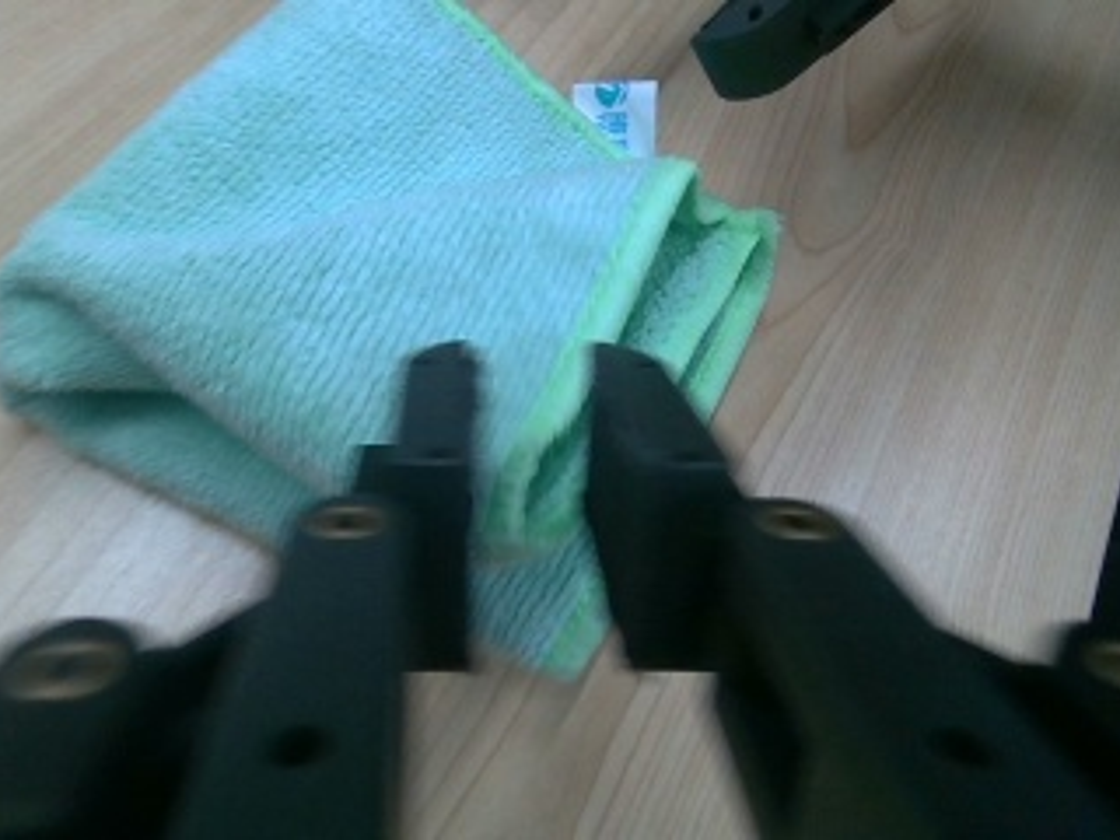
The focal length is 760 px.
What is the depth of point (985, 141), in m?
0.224
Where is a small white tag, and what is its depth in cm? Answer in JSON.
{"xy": [617, 103], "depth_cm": 17.9}
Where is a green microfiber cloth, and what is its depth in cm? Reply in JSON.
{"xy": [369, 204], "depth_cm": 14.1}
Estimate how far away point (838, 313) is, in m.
0.193
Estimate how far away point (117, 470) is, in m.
0.150
